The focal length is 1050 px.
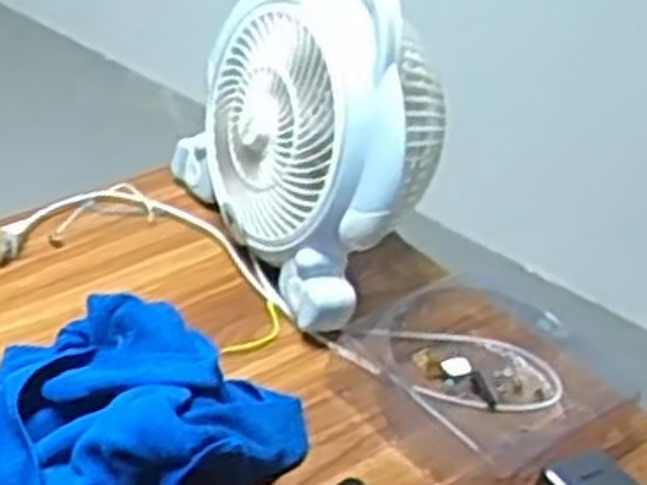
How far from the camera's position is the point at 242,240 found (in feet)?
2.99

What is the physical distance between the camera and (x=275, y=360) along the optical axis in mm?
817

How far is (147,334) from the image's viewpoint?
0.71 metres

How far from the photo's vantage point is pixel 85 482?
0.64 m

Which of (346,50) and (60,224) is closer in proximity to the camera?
(346,50)

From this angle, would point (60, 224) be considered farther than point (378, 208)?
Yes

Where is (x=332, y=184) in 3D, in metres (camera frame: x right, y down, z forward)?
(0.004, -0.043, 0.818)

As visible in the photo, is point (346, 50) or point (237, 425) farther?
point (346, 50)

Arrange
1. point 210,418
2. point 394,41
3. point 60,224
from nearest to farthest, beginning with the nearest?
1. point 210,418
2. point 394,41
3. point 60,224

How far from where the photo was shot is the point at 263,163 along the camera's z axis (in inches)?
34.17

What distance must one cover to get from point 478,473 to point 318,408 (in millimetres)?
121

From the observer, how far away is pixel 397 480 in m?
0.74

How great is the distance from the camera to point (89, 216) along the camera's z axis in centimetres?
92.7

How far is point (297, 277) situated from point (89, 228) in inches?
7.73

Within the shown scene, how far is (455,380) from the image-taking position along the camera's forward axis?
844 mm

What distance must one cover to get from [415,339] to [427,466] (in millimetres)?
145

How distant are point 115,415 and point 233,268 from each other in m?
0.27

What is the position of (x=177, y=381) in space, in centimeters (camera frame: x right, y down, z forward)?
(-9.6, 9.1, 68.6)

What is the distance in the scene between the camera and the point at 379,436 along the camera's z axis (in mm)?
778

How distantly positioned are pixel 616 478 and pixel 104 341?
34.6 cm

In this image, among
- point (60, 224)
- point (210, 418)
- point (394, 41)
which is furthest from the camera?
point (60, 224)

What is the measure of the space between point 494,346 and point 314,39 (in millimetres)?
284

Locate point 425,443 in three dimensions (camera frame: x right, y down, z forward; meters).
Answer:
(0.071, 0.144, 0.771)
